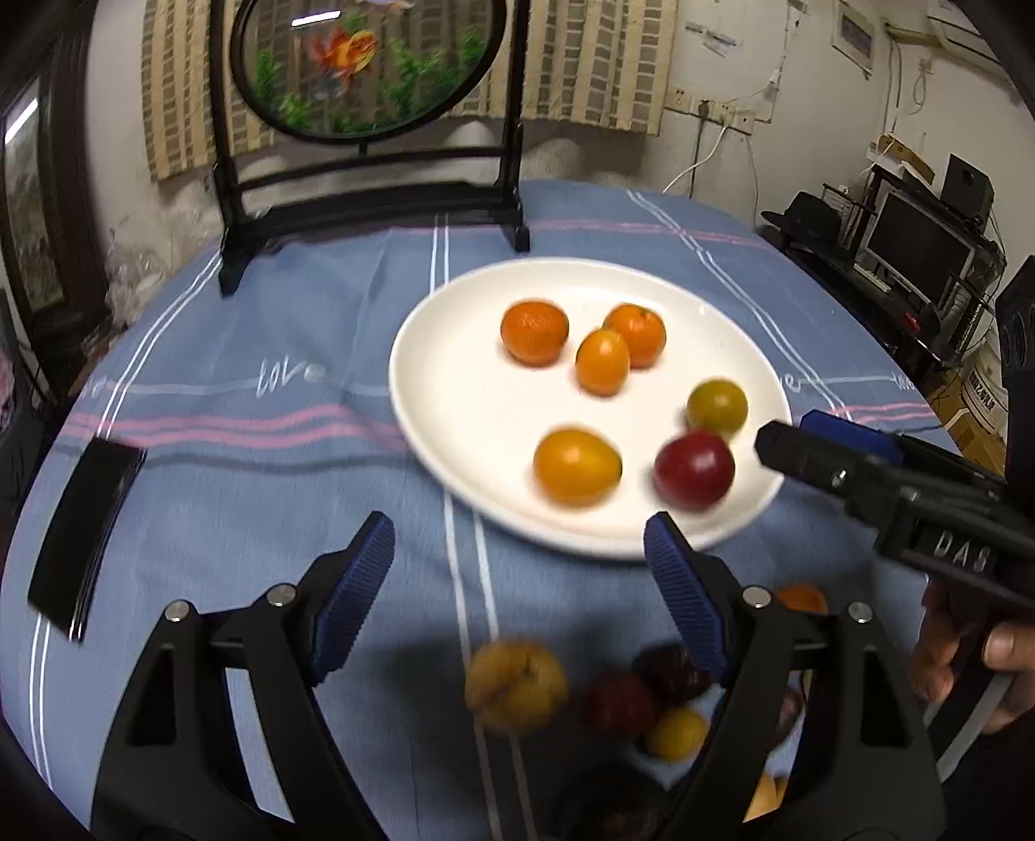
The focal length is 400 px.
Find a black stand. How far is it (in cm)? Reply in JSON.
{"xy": [476, 202], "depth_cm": 42.2}
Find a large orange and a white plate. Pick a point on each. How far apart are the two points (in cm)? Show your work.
Large orange: pixel (533, 328), depth ≈ 24.8 cm
White plate: pixel (472, 413), depth ≈ 23.1 cm
Offset in the image plane ≈ 6.5 cm
Depth offset = 24.8 - 23.1 = 1.7 cm
Straight-line distance = √(offset in the image plane² + depth offset²) = √(6.5² + 1.7²) = 6.7 cm
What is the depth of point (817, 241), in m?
0.870
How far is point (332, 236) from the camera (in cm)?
41.9
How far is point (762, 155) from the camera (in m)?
0.930
